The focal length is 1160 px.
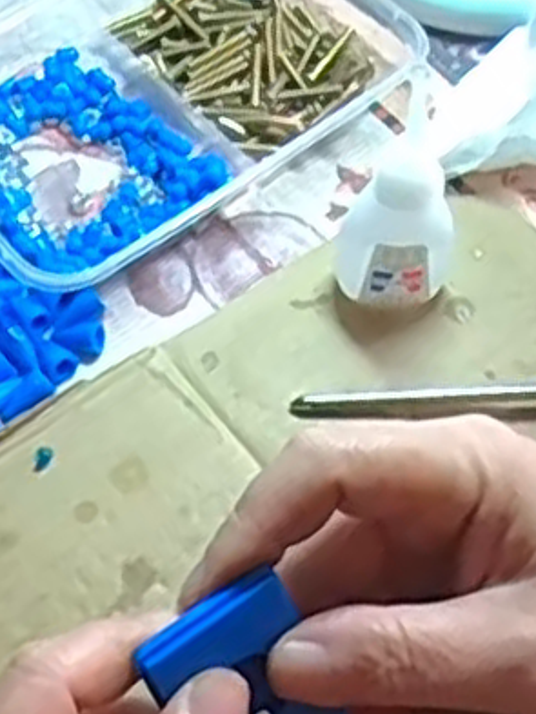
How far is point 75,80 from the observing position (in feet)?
1.35

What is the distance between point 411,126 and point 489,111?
0.03 meters

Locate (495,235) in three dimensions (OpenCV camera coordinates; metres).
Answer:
(0.075, -0.041, 0.380)

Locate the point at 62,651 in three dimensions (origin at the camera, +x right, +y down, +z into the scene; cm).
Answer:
(-4.1, 5.8, 23.7)

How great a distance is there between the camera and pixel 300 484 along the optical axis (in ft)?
0.81

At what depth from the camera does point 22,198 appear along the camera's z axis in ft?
1.28

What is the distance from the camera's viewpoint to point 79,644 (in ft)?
0.78

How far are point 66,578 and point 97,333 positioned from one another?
0.08 m

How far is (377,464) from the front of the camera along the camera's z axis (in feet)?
0.81

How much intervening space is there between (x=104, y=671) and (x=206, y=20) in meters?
0.26

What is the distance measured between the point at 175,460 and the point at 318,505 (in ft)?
0.33

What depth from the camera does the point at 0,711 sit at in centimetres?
22.7

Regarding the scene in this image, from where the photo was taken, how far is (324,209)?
0.39 m

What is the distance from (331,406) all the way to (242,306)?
1.81 inches

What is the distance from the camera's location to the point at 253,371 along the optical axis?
0.36m

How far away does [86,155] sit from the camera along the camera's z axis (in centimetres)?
40.5

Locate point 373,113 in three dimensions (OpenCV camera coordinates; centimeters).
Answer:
(3.9, -9.0, 42.0)
